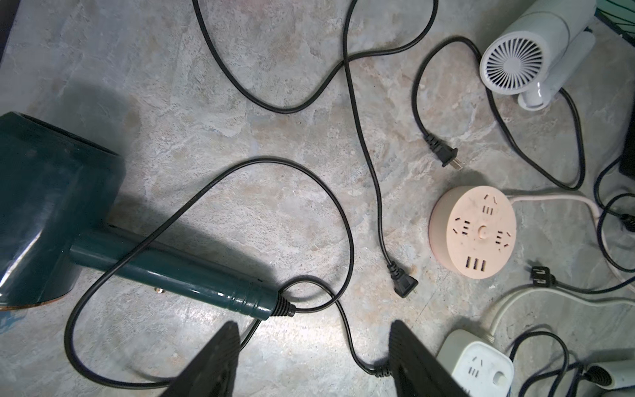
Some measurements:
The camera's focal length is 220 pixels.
nearer the camera? point (543, 263) or point (397, 112)
Reply in plain English. Closer: point (397, 112)
nearer the camera? point (86, 27) or point (398, 313)
Reply in plain English. Closer: point (86, 27)
distance camera point (58, 369)
Reply in plain English. 0.208m from the camera.
How much is the distance from point (241, 90) to point (398, 313)? Reply in plain English. 0.307m or so.
What depth does the camera see point (54, 88) at? Reply in plain English. Depth: 0.197m.
